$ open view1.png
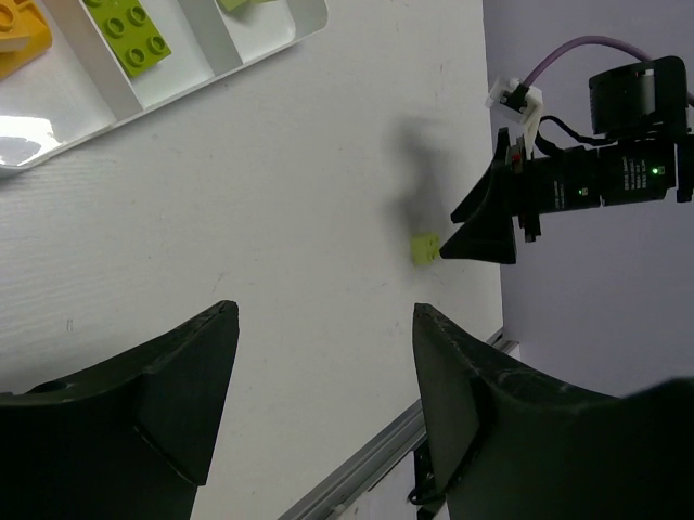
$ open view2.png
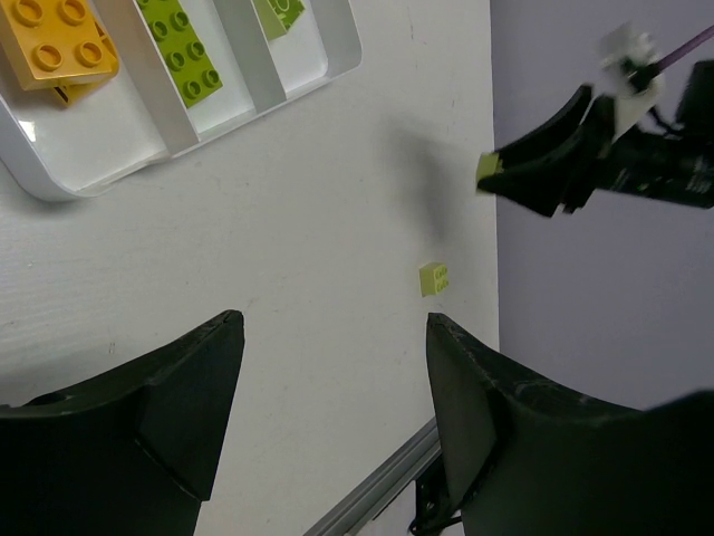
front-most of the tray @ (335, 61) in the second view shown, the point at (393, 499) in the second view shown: tray @ (335, 61) in the second view shown
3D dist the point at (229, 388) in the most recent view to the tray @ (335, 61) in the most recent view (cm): 31.8
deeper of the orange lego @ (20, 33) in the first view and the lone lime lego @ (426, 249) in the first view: lone lime lego
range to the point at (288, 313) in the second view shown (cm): 34.7
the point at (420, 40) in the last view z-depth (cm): 50.8
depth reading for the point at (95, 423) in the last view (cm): 6.3
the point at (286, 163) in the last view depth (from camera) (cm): 34.0
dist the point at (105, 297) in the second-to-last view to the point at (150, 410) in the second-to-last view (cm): 18.9
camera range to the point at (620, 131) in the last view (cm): 37.1
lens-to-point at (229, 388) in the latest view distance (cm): 13.3
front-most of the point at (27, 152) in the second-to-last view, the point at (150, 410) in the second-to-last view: point at (150, 410) in the second-to-last view
